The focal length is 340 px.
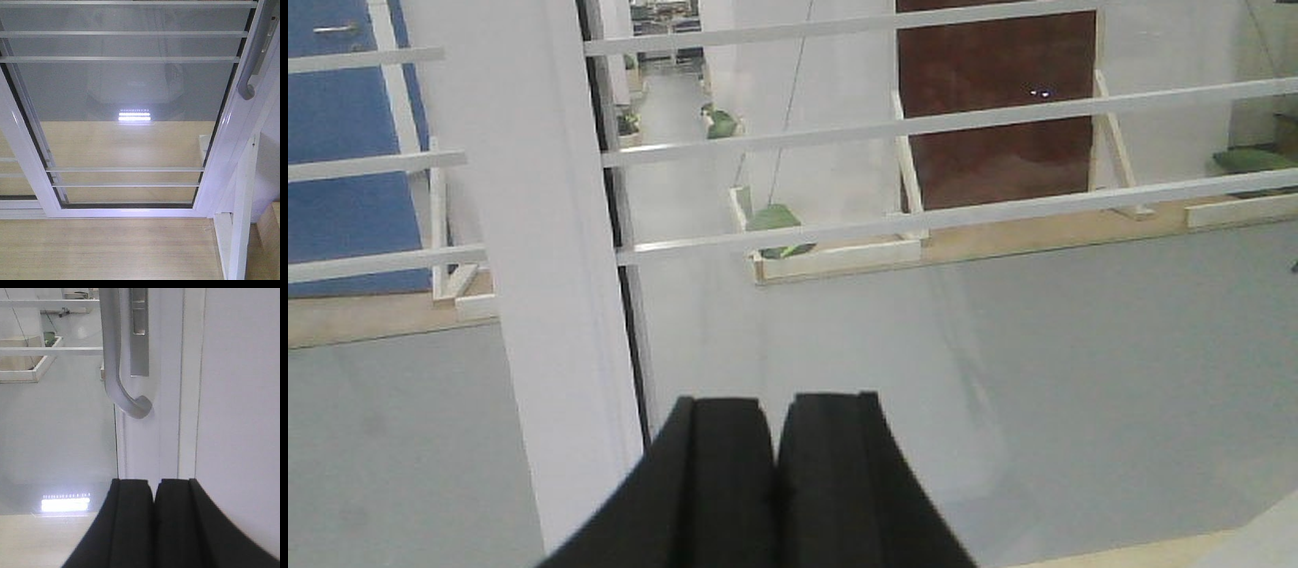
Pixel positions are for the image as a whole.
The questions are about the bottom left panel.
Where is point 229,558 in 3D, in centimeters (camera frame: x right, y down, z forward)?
(2.0, 2.9, 7.5)

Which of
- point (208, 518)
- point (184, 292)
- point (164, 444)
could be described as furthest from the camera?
point (164, 444)

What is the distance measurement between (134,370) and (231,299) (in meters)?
0.174

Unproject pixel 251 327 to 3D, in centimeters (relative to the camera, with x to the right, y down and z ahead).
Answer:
(16.7, -15.0, 49.4)

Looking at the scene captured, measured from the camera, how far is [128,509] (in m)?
0.097

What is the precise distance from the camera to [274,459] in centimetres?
61.3

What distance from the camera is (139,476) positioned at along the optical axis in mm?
602

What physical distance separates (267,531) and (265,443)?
218 millimetres

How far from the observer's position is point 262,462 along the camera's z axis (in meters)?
0.616

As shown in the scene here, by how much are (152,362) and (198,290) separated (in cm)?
12.3

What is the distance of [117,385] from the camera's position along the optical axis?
490mm

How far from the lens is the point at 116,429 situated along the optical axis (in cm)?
59.5

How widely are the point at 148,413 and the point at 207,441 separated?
0.123 metres

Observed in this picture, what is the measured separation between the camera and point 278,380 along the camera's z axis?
21.19 inches

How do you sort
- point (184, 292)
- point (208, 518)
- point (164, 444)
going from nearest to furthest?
point (208, 518) < point (184, 292) < point (164, 444)

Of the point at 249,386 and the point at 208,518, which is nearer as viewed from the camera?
the point at 208,518

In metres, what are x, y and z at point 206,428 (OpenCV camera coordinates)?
(0.114, 0.001, 0.578)

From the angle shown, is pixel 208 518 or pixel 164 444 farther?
pixel 164 444

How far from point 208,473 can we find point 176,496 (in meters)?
0.536

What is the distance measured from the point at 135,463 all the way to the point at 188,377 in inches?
7.36

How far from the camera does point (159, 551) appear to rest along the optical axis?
0.274ft

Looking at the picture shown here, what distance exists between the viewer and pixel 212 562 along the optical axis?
7.6 cm

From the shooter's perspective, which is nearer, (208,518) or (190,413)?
(208,518)
